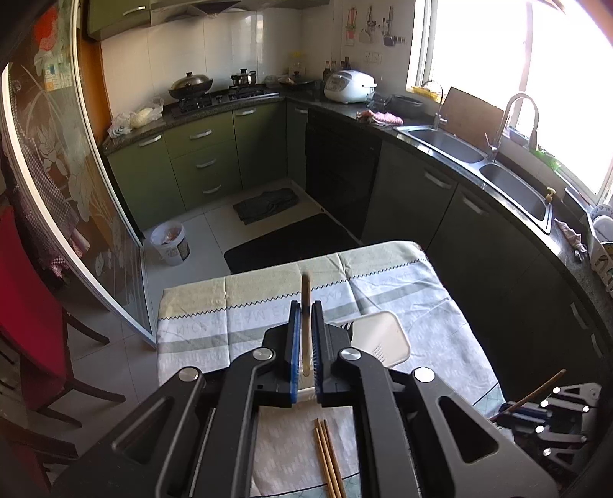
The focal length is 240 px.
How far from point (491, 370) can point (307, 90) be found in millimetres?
1872

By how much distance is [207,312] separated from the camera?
1.356ft

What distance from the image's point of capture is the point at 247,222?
5.473 ft

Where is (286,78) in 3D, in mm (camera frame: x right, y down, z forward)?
(-137, -1277, 1402)

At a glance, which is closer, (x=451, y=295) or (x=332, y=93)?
(x=451, y=295)

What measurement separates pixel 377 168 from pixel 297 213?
31.65 inches

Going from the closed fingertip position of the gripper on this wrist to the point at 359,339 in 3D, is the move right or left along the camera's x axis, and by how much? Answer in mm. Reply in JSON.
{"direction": "right", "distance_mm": 62}

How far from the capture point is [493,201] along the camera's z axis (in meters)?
0.600

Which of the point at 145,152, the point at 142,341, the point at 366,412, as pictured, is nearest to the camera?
the point at 366,412

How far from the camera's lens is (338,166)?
1.296 m

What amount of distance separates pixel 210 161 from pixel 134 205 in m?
0.630

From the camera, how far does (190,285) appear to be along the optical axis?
17.76 inches

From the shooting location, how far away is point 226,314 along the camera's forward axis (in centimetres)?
41.3

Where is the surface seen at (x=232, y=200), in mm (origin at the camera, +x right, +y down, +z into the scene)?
(-578, -410, 1812)

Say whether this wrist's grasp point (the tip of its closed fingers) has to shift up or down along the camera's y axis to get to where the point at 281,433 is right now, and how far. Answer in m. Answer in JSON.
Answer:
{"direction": "down", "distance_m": 0.239}

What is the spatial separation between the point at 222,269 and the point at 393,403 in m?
1.443

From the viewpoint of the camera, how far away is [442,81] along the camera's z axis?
1000mm

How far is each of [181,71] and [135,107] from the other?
0.457m

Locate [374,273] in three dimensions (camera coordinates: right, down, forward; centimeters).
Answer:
(14.9, 4.7, 48.5)

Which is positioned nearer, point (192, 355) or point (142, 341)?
point (192, 355)

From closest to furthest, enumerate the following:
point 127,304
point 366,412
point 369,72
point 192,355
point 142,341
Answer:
point 366,412, point 192,355, point 127,304, point 142,341, point 369,72

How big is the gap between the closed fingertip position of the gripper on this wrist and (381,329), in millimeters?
155

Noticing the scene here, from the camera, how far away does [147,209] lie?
139.9 centimetres

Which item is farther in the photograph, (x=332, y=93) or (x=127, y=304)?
(x=332, y=93)

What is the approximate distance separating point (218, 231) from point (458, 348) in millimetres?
1576

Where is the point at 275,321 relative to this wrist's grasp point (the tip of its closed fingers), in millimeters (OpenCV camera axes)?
(-51, 92, 277)

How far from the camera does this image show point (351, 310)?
1.389 ft
